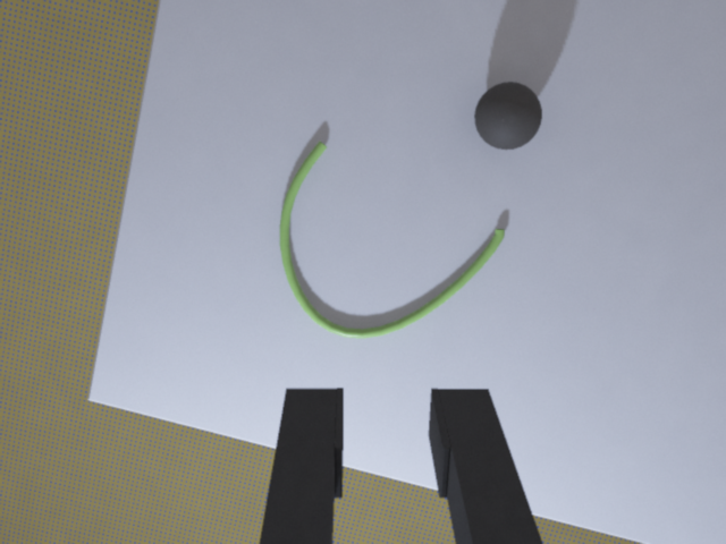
The camera sees the point at (85, 253) at a depth of 123.6 centimeters.
In this image, the depth of the ball seen at (508, 116) is roughly 40.0 centimeters.
The point at (362, 95) has a depth from the camera of 44.4 centimeters.
Between the ball seen at (508, 116) and the point at (90, 36), the distance is 100.5 centimeters.
The vector from the point at (393, 163) to the point at (707, 449) has a length of 31.2 centimeters.
Looking through the camera, the point at (393, 163) is about 45.1 centimeters away.
Of the point at (248, 300) and the point at (90, 36), the one farther from the camera is the point at (90, 36).
The z-distance from the camera to the point at (707, 449) is 48.0 centimeters.
